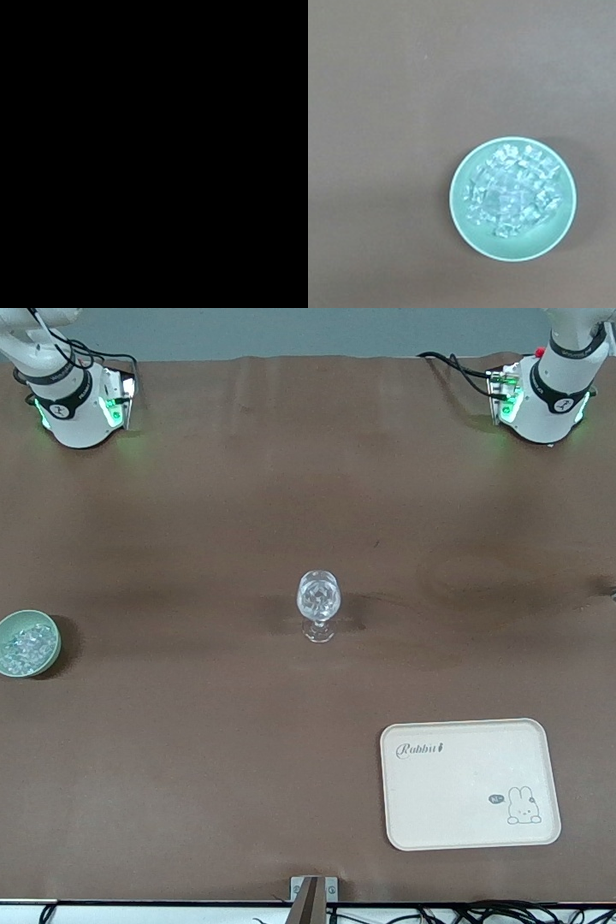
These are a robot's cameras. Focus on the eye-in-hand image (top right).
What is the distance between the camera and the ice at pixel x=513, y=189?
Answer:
~56.6 centimetres
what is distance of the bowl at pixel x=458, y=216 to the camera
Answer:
~56.0 centimetres
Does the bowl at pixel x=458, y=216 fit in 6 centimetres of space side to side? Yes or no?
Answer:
no
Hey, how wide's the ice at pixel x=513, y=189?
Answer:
~10.0 centimetres
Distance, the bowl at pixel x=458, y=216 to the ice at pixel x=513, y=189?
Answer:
~6.7 centimetres
